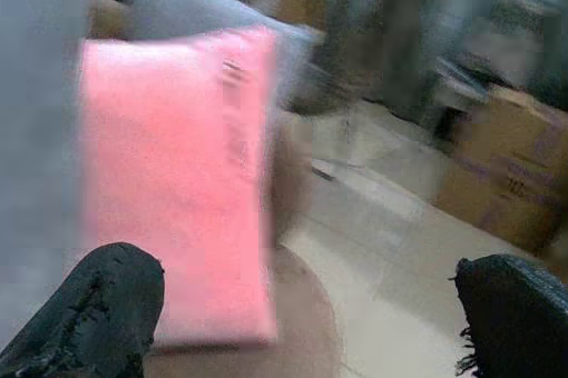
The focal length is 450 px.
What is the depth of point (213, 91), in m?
0.498
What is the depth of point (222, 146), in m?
0.500
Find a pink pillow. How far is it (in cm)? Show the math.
Pixel: (173, 108)
Edges: (177, 40), (180, 344)
Size in pixels = √((180 - 177)² + (344 - 40)²) = 304 px
Real size ≈ 35.3 cm
Distance from the camera = focal length · real size / size in pixels = 450 · 35.3 / 304 = 52.3 cm
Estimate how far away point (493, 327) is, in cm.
8.7
